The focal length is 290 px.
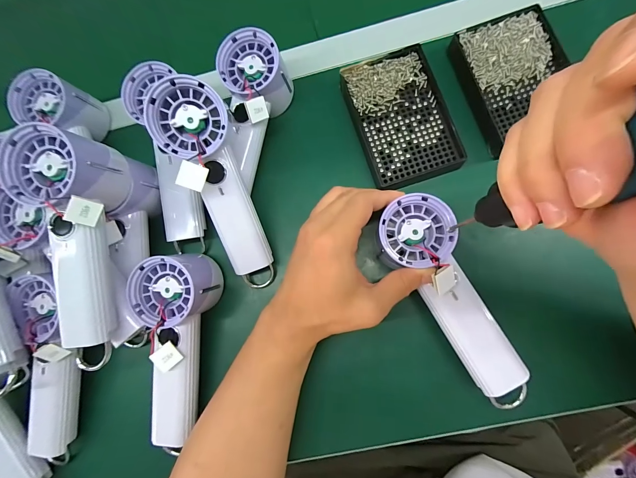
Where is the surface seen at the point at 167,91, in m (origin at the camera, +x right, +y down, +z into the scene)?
(-0.120, -0.118, 0.231)

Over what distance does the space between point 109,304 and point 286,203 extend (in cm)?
18.9

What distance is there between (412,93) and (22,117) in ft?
1.322

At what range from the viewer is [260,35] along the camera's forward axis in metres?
0.277

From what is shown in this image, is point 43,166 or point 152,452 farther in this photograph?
point 152,452

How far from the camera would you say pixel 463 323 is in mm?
240

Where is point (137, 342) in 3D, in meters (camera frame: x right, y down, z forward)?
(-0.194, 0.111, 0.310)

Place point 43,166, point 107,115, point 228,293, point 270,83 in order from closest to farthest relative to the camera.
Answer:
1. point 43,166
2. point 270,83
3. point 228,293
4. point 107,115

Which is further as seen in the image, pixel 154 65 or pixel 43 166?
pixel 154 65

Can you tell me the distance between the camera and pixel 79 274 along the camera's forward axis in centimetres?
23.0

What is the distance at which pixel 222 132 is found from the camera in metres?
0.240

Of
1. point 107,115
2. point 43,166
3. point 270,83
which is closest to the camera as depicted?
point 43,166

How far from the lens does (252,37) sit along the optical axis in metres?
0.282

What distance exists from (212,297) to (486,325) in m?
0.248

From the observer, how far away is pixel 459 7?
1.008 feet

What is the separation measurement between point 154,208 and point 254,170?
0.113 meters

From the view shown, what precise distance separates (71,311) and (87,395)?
0.133 m

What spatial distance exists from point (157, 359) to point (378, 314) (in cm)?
19.7

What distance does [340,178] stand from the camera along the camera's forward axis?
1.138 feet

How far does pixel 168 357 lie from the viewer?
0.259 m

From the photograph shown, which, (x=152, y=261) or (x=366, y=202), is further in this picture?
(x=152, y=261)

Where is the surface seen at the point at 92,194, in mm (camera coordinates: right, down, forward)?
(-183, -36, 235)

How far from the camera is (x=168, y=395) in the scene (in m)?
0.270
